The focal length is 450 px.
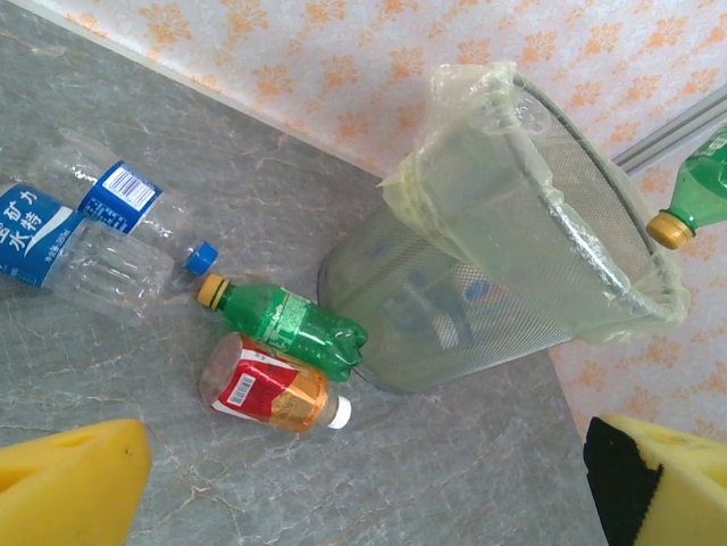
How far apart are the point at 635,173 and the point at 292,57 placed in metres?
0.669

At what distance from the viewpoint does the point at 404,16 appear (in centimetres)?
56.5

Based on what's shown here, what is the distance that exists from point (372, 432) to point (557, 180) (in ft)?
1.177

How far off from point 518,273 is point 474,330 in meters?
0.085

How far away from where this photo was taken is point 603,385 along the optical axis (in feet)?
2.614

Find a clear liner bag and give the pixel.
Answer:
(477,102)

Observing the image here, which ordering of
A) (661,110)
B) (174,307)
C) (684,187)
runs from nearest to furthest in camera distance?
(684,187), (174,307), (661,110)

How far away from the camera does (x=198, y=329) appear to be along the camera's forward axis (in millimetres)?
404

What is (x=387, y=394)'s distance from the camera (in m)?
0.514

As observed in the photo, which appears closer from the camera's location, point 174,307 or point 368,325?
point 174,307

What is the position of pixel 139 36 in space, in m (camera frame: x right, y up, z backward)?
(-0.264, 0.285, -0.533)

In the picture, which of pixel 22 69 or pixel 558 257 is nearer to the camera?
pixel 558 257

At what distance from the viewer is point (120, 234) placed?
33.5 centimetres

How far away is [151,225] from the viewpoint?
1.221 feet

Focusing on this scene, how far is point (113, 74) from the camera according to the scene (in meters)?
0.484

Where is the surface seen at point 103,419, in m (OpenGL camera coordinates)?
(-0.185, -0.105, -0.323)

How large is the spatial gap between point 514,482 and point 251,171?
1.715 ft

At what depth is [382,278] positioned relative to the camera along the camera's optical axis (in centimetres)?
43.9
